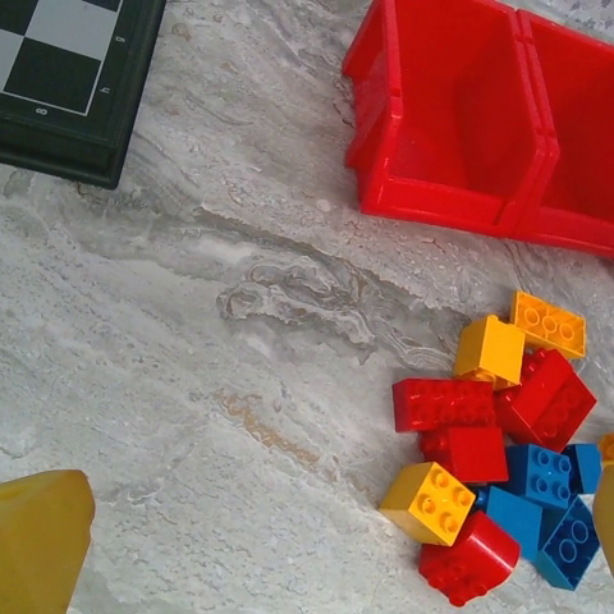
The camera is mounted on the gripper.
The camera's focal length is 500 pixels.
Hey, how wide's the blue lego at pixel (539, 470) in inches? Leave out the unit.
1.5
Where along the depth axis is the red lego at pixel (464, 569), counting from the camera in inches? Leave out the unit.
10.6
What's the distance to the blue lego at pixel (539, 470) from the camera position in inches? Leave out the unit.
11.9
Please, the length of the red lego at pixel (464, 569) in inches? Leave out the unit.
2.0
